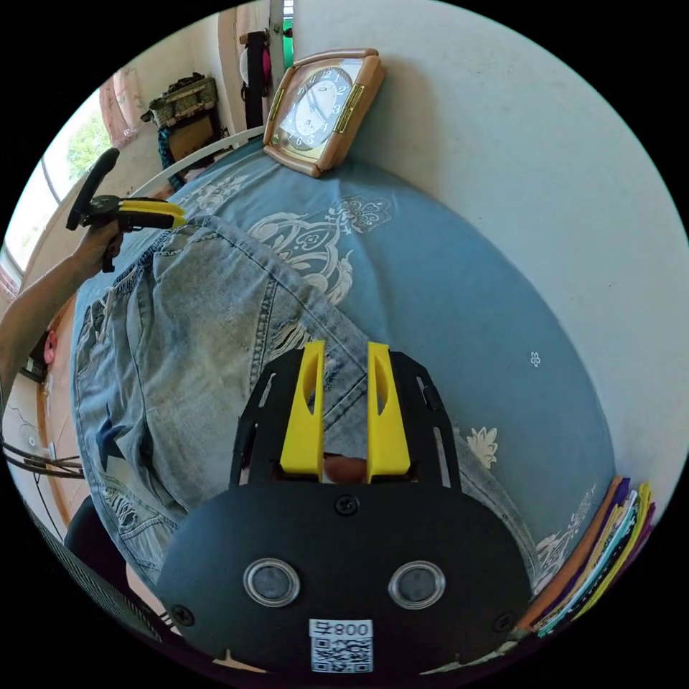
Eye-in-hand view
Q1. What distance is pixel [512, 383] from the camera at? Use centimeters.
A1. 23.5

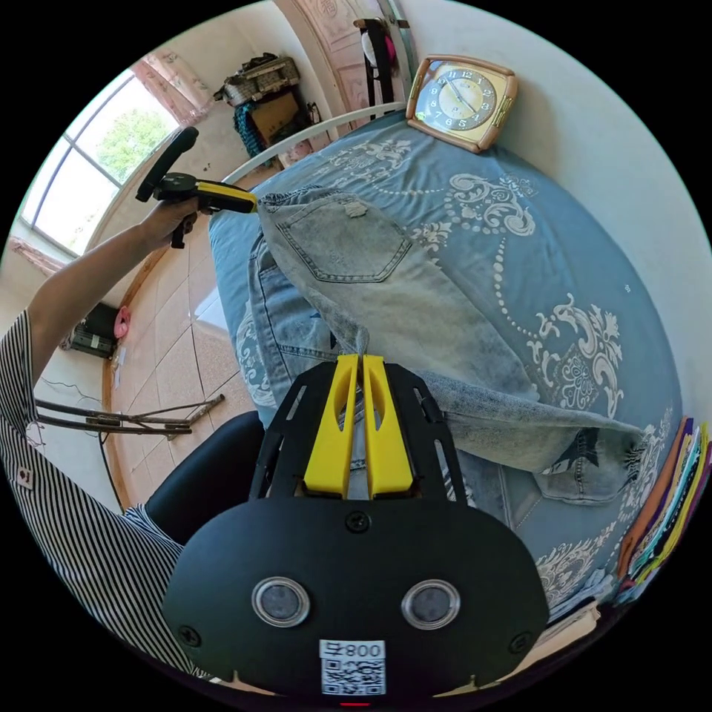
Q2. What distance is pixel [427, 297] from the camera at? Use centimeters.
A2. 33.8

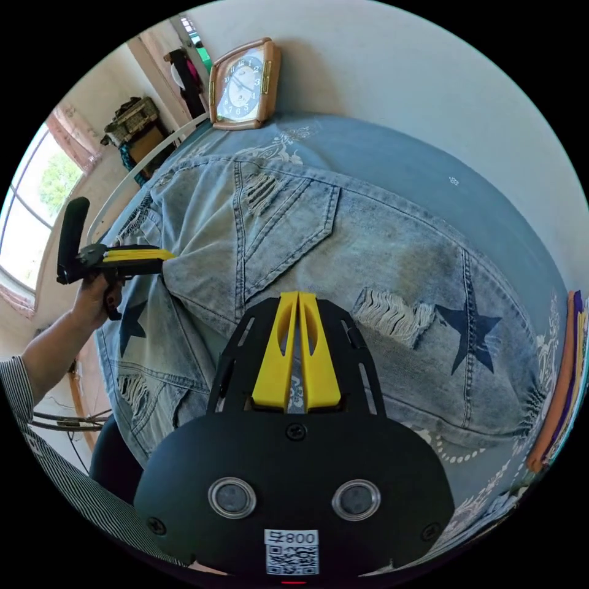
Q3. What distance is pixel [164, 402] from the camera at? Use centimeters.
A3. 19.4

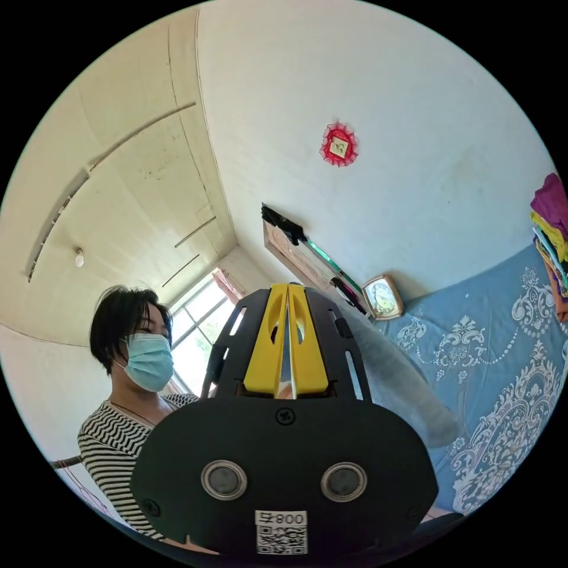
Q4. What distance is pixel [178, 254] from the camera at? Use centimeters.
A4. 303.9

